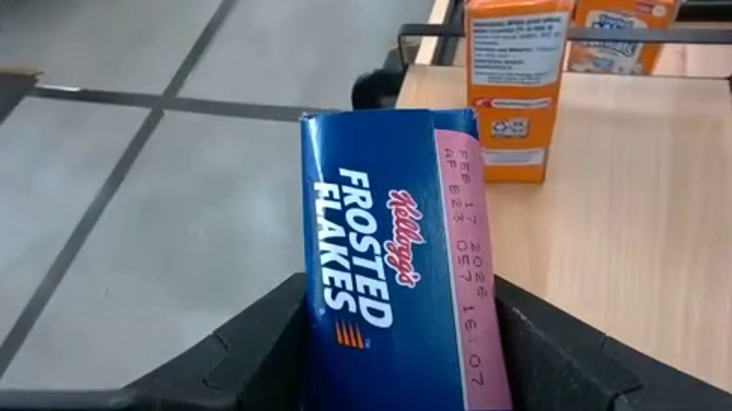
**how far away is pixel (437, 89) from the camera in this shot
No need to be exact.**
33 cm, roughly.

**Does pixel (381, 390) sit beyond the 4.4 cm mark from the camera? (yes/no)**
Yes

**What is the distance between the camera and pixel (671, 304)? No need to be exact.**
23 cm.

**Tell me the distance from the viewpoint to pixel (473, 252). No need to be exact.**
It's roughly 9 cm from the lens.

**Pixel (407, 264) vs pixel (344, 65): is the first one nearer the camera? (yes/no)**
Yes

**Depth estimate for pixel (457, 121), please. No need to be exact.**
Somewhere near 10 cm.

